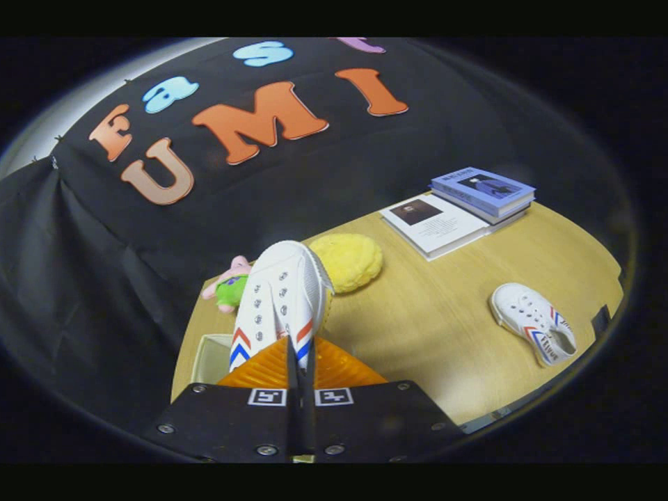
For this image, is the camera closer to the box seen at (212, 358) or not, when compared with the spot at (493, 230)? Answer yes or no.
yes
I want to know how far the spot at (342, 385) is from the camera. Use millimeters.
approximately 80 mm
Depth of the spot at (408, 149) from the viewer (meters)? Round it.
approximately 0.74 m
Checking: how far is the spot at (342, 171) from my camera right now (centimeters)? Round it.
approximately 76 cm
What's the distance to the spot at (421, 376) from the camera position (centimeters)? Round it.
approximately 25 cm
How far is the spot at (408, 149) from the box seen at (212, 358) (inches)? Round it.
approximately 35 in
